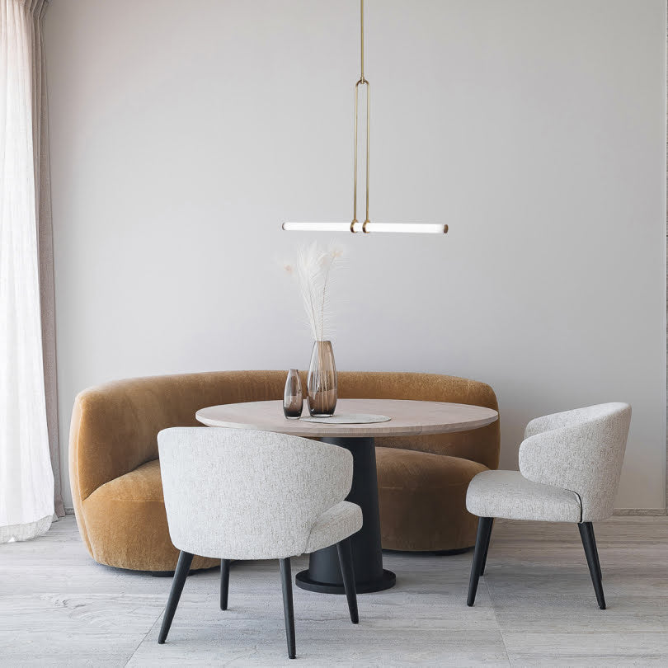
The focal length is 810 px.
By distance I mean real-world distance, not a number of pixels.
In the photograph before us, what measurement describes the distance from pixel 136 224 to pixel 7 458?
144cm

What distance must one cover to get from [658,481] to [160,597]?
9.26ft

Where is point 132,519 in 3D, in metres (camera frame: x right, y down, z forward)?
(-0.83, 0.77, 3.32)

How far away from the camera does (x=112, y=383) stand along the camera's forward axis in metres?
3.73

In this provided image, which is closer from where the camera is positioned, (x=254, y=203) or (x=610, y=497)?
(x=610, y=497)

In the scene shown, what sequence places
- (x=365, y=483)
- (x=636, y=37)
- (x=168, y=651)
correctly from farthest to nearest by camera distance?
(x=636, y=37)
(x=365, y=483)
(x=168, y=651)

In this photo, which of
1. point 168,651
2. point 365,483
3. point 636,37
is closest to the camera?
point 168,651

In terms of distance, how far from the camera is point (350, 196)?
4.48 meters

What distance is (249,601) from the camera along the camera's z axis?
3.01 metres

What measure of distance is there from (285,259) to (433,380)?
1.06 metres

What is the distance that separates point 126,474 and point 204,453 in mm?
1222

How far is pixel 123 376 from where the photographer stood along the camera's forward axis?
14.9ft

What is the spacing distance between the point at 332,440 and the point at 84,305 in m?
2.05

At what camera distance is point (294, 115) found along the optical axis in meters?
4.49

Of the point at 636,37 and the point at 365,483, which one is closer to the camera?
the point at 365,483

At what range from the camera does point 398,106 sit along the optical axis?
14.6 ft

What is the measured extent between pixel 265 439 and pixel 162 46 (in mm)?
2949

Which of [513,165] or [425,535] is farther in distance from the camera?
[513,165]

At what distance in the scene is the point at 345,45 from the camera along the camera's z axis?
4465 mm

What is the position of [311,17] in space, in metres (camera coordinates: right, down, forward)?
(-0.13, -1.75, 4.46)

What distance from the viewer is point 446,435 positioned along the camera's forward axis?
13.4 ft

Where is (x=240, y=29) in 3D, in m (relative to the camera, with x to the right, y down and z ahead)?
(-0.52, -1.69, 4.48)

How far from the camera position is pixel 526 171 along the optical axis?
4465 millimetres
